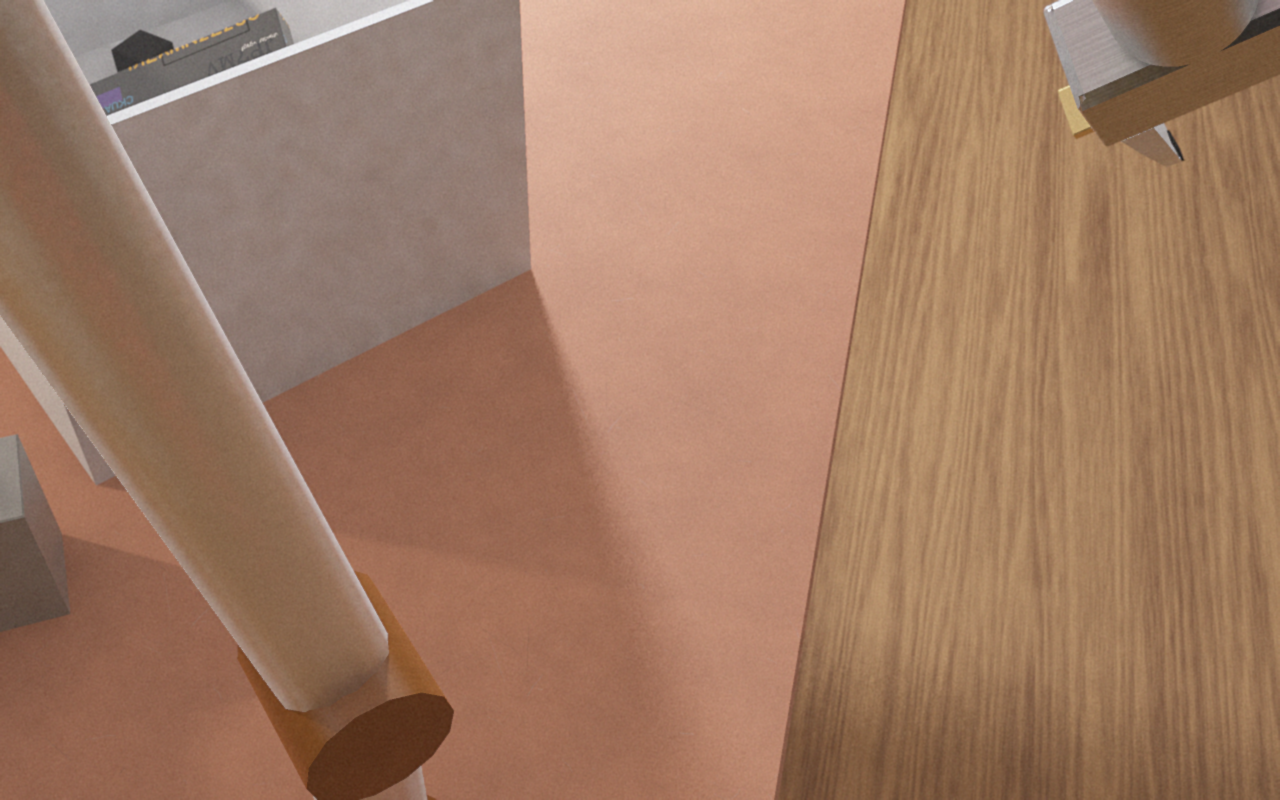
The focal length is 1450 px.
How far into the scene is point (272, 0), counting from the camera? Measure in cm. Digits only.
107.8
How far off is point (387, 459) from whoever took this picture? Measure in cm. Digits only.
83.3
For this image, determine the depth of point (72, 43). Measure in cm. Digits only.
107.8
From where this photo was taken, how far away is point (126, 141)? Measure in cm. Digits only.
69.2
